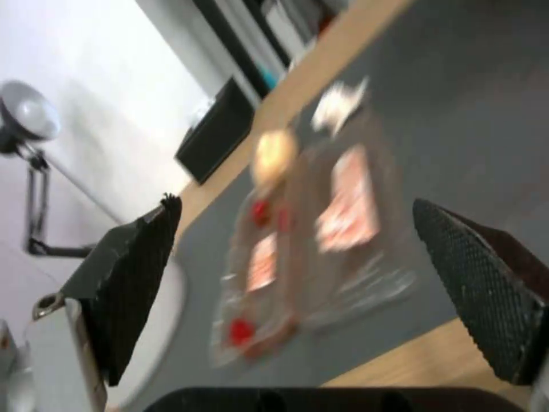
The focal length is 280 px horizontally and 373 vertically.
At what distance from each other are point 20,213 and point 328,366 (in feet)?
4.037

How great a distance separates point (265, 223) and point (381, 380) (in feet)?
0.760

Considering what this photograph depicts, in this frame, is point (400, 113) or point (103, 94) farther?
point (103, 94)

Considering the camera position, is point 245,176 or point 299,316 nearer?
point 299,316

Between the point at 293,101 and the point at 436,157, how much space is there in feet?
1.181

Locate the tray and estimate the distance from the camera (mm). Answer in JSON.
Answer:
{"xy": [320, 246], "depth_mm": 290}

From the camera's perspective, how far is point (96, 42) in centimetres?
72.7

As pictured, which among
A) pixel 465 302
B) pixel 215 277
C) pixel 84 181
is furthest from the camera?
pixel 84 181

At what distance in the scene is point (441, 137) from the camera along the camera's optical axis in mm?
242

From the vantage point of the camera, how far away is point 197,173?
76.2 cm

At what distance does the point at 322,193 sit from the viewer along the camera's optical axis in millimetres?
331

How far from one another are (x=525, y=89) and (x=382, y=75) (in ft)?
0.551

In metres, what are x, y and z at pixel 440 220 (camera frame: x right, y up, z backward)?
(0.061, -0.003, -0.101)

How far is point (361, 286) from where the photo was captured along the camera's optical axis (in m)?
0.232

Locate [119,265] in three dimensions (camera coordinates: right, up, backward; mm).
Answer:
(-44, -13, -79)

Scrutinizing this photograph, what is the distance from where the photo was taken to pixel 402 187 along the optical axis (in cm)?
24.8

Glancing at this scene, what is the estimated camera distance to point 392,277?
0.708 feet

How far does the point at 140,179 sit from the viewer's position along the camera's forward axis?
931mm
